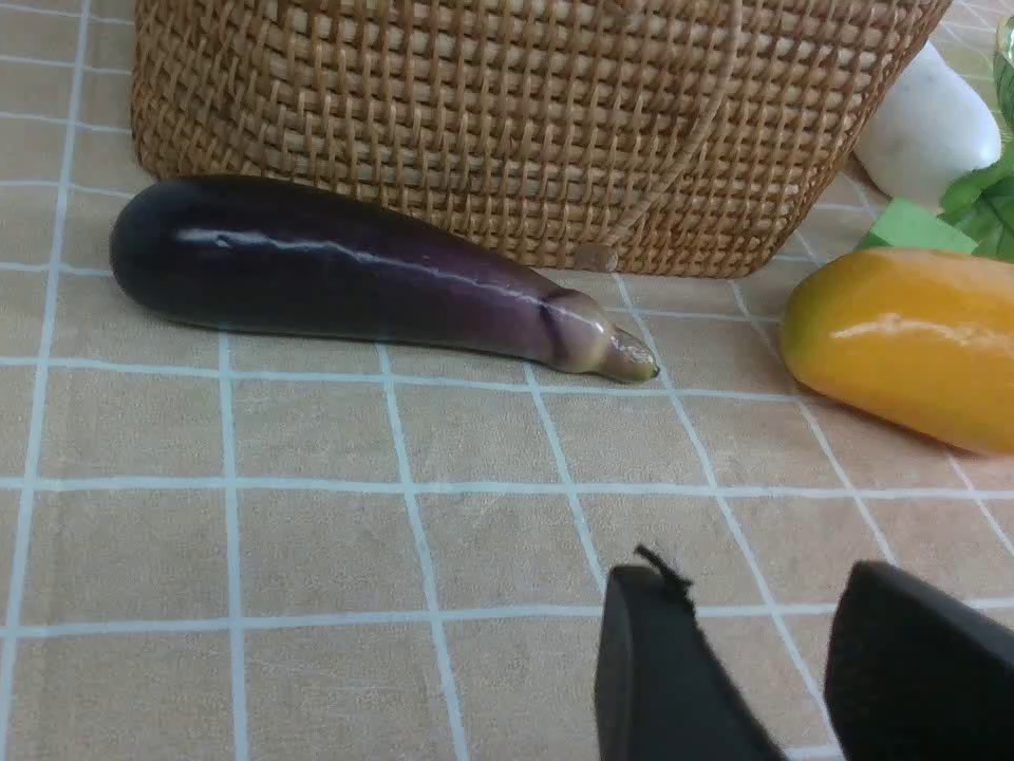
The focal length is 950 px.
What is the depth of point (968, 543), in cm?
29.7
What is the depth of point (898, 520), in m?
0.297
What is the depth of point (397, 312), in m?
0.278
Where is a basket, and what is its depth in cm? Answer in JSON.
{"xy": [612, 135], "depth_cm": 29.4}
